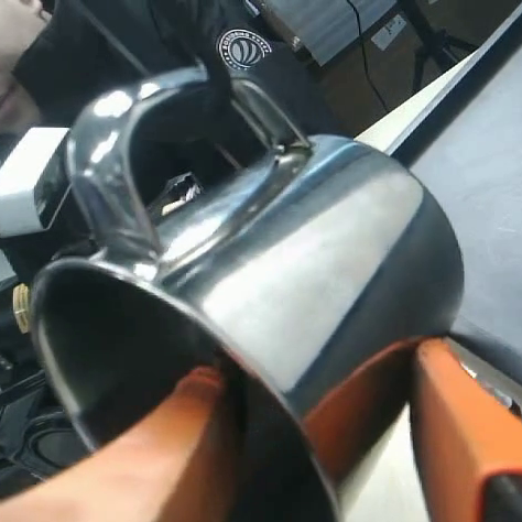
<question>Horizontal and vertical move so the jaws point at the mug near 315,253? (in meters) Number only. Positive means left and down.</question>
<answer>(+0.003, -0.034)</answer>
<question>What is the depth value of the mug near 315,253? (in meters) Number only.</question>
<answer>0.102</answer>
